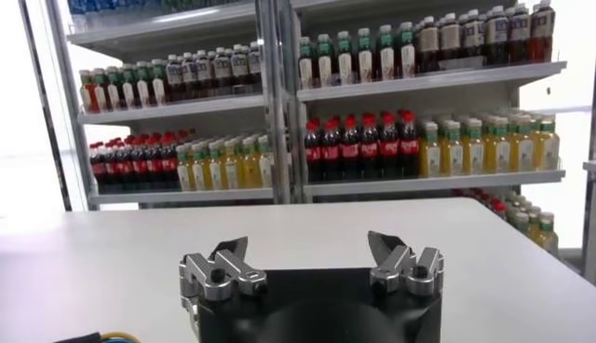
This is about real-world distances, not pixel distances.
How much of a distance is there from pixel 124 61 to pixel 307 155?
1.18m

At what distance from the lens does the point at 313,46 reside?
1.16 m

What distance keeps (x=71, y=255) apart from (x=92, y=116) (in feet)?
3.18

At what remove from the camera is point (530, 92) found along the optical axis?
4.257 ft

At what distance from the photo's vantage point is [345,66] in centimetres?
111.9

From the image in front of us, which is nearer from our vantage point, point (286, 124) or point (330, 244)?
point (330, 244)

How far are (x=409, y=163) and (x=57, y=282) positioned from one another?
1027 millimetres

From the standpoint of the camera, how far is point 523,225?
104.6 cm

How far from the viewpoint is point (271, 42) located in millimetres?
1025

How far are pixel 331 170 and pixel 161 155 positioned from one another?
28.17 inches

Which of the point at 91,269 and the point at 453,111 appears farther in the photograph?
the point at 453,111

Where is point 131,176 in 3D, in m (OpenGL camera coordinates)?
(-0.739, -0.007, -1.340)

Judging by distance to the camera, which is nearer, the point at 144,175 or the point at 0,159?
the point at 144,175

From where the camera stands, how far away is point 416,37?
3.520 ft

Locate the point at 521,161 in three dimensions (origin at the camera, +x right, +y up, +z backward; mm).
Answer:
(746, 45, -1037)

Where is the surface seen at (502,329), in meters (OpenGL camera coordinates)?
(0.203, -0.156, -0.310)

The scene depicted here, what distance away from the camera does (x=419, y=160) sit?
3.700 feet

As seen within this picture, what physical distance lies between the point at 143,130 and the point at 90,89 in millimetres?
354

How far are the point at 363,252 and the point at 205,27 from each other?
117.0 centimetres

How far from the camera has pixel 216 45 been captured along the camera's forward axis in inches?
56.63

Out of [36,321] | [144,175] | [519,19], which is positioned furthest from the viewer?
[144,175]

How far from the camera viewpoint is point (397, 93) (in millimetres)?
1369

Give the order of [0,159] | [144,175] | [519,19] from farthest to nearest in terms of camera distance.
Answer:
[0,159]
[144,175]
[519,19]
